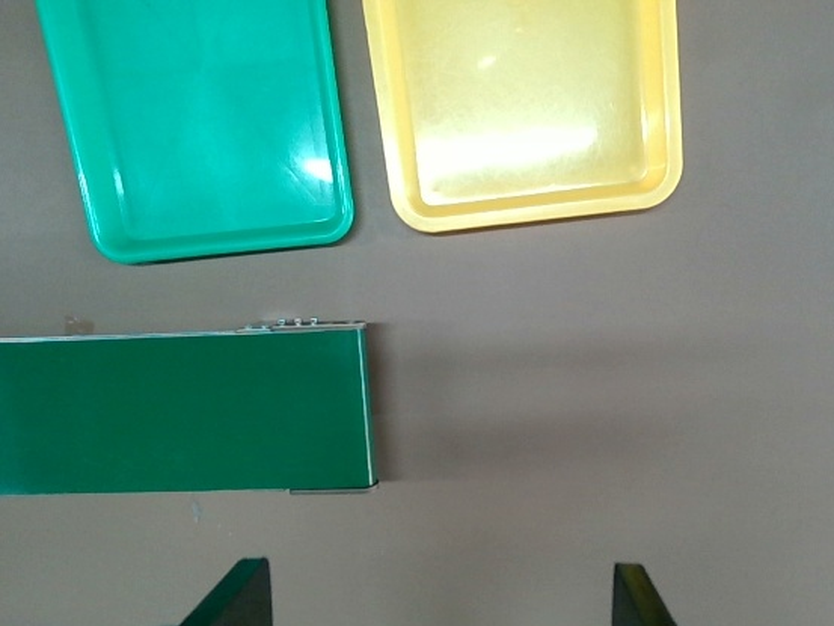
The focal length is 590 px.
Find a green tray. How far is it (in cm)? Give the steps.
Location: (198, 122)
Edge pixels: (66, 134), (340, 107)
Size in the image = √((340 - 66)² + (134 - 107)²) = 275 px
Real size ≈ 25.2 cm
Distance = focal length × real size / size in the image = 590 × 25.2 / 275 = 54.1 cm
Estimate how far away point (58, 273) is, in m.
0.579
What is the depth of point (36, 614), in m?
0.660
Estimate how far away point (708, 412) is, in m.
0.592
